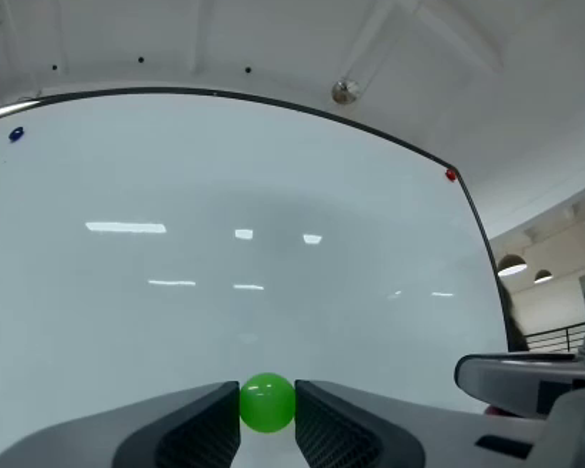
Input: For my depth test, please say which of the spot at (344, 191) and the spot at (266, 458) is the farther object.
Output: The spot at (344, 191) is farther.
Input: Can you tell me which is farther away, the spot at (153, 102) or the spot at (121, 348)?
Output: Farther: the spot at (153, 102)
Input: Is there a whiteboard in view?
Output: Yes
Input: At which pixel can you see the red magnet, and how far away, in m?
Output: (450, 173), 0.440 metres
